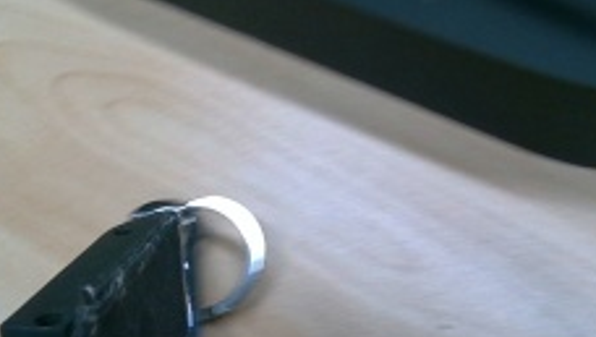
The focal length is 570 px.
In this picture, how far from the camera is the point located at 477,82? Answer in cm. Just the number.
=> 14.3
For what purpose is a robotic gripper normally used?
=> Grasping and holding objects.
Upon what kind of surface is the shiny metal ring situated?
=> The ring is on a light surface with a wood-grain pattern.
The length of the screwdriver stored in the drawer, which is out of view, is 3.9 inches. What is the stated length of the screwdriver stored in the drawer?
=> The stated length of the screwdriver is 3.9 inches.
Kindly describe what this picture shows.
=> The picture shows a shiny silver ring beside a scuffed black gripper part on a pale wood-grain surface, with a dark area at the upper right.
